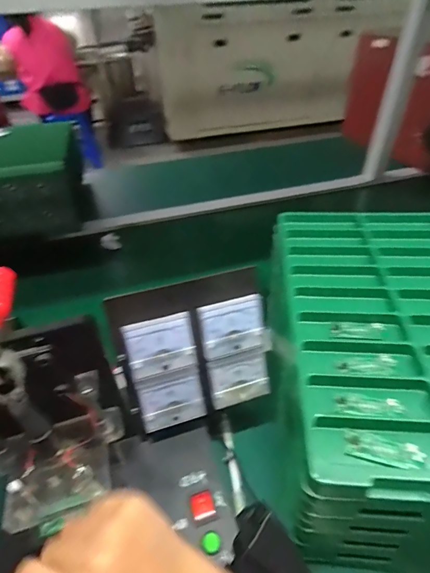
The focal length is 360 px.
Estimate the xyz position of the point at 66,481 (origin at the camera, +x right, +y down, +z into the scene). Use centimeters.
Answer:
(-12.8, 16.9, 30.8)

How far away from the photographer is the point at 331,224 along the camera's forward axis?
1.719ft

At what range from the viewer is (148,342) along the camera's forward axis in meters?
0.350

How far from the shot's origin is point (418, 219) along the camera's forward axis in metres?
0.532

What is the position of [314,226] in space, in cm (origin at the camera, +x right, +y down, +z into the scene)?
(14.7, -8.8, 52.2)

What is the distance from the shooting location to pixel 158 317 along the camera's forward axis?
0.346 m

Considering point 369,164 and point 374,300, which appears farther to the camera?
point 369,164

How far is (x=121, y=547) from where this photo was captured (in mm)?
206

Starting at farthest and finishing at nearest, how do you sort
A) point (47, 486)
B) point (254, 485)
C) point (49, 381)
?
point (49, 381) → point (254, 485) → point (47, 486)

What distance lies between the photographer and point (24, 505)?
11.14 inches

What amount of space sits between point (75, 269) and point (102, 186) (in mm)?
355

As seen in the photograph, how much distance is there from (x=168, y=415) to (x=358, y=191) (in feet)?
2.921

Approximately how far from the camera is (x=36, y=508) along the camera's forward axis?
28.3 cm

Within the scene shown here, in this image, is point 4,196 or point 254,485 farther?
point 4,196

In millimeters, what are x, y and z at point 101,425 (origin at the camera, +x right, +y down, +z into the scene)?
(-102, 125, 319)

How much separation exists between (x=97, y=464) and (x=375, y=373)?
27.4 centimetres

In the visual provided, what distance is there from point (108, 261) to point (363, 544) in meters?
0.660

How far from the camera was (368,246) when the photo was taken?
0.488 m

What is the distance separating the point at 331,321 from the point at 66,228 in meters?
0.625

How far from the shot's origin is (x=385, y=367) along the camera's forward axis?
346 millimetres

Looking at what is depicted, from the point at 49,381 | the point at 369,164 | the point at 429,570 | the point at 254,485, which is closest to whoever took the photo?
the point at 429,570

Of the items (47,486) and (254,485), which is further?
(254,485)

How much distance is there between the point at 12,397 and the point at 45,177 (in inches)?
22.55
